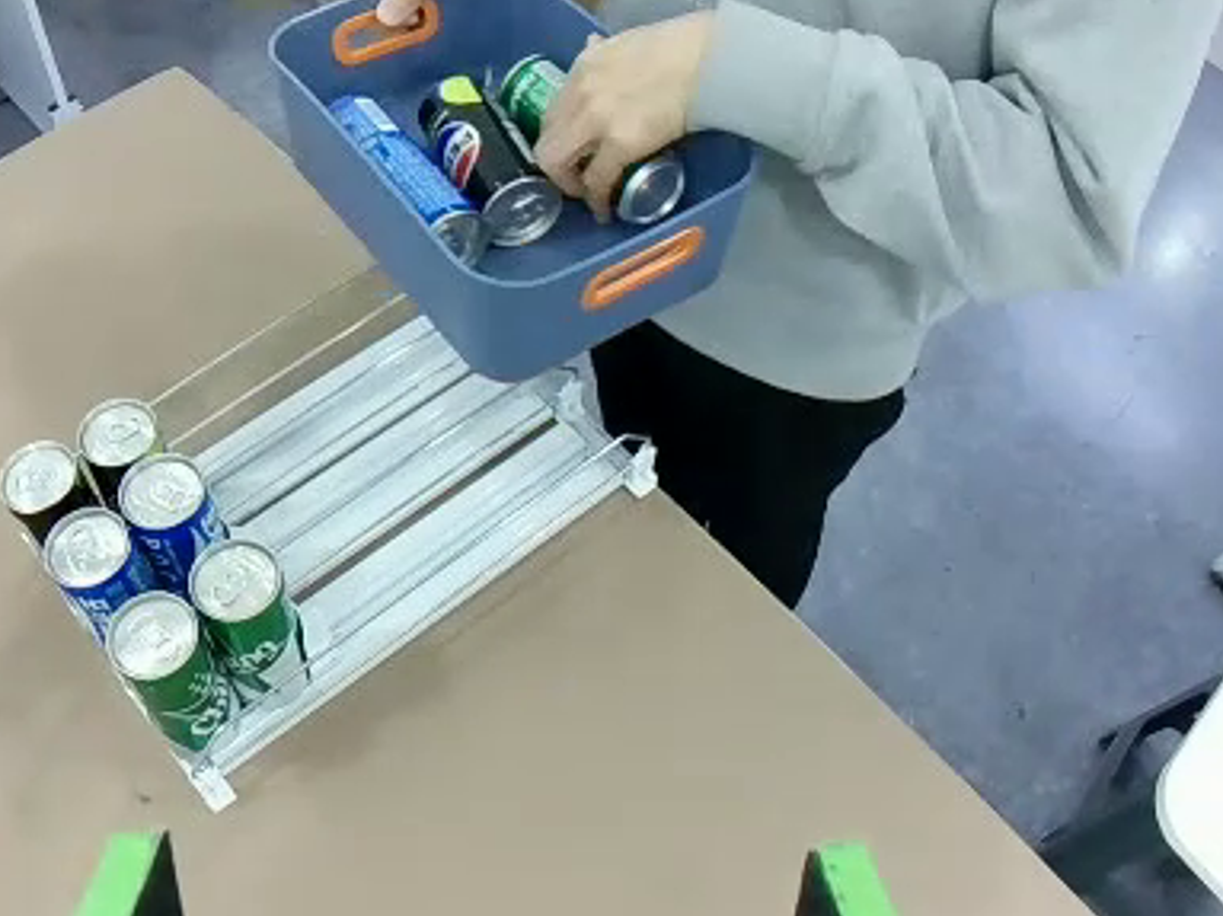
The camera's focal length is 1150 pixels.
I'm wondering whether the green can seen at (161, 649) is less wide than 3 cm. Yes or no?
no
